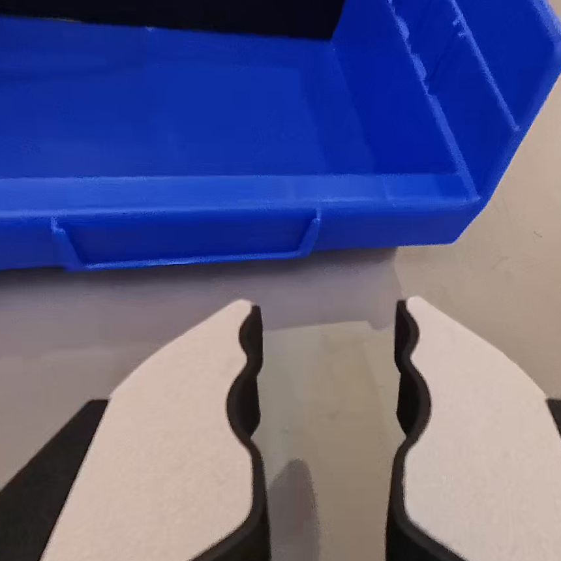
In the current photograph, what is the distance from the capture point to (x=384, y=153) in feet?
0.80

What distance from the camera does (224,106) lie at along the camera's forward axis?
0.848 feet

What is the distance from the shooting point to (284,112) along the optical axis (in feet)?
0.86

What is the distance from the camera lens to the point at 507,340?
0.22 meters

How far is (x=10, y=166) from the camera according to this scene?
8.74 inches

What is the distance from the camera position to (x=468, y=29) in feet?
0.63

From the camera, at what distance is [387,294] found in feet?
0.72

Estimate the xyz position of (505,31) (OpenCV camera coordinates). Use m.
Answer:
(0.076, -0.080, 0.175)

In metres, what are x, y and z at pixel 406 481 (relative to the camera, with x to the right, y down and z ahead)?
(0.019, 0.030, 0.072)

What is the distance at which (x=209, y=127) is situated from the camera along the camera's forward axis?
0.820ft

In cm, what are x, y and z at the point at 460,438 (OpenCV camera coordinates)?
(3.0, 2.6, 7.9)

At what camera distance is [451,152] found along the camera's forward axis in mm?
198
